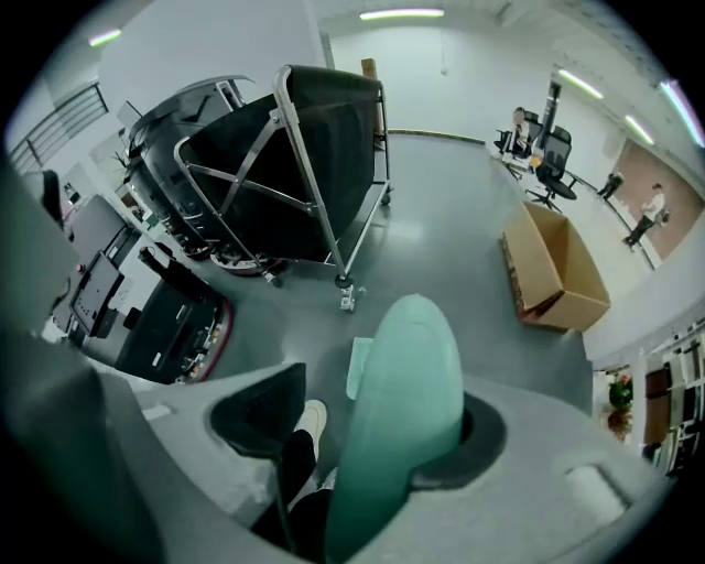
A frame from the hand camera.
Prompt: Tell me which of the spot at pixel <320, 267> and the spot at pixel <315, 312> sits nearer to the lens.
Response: The spot at pixel <315, 312>.

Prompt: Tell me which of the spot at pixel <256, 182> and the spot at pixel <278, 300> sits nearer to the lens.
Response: The spot at pixel <256, 182>.

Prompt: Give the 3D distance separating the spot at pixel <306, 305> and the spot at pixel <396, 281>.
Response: Approx. 46.5 centimeters.

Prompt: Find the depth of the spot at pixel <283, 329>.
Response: Approx. 76.4 centimeters.

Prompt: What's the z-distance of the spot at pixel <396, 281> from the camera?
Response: Approx. 81.6 centimeters.

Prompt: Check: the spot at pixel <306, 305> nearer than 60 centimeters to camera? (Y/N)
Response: N.

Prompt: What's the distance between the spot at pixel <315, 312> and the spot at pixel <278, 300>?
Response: Approx. 23.8 centimeters.

